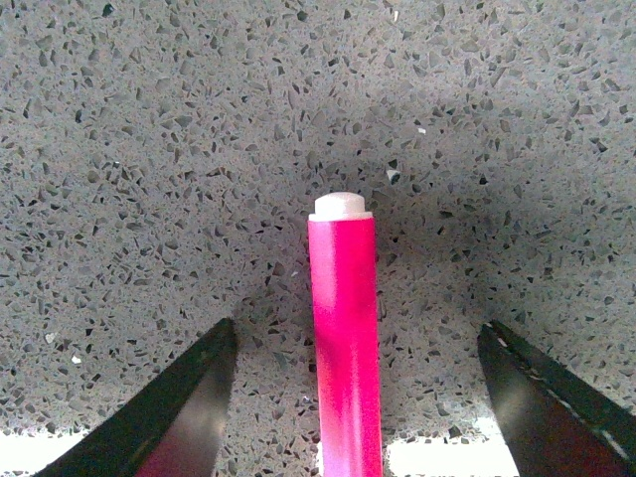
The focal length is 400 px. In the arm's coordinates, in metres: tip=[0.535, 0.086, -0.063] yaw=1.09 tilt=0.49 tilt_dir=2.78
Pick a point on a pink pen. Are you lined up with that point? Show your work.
Pink pen: pixel (341, 228)
Going straight down, the gripper lands at: (349, 332)
Error right in the image ≈ -0.003 m
Error up in the image ≈ 0.027 m
Image right, in the arm's axes = (cos(yaw), sin(yaw)) = (cos(1.09), sin(1.09)) = (0.462, 0.887)
Image up, in the arm's axes = (-sin(yaw), cos(yaw)) = (-0.887, 0.462)
Move = error right × image right + error up × image up = -0.003 × (0.462, 0.887) + 0.027 × (-0.887, 0.462) = (-0.025, 0.010) m
Target = tip + move = (0.535, 0.086) + (-0.025, 0.010) = (0.510, 0.096) m
Length of the move = √((-0.025)² + 0.010²) = 0.027 m
Lined up (within 0.02 m)? 0.027 ≥ 0.02, so no
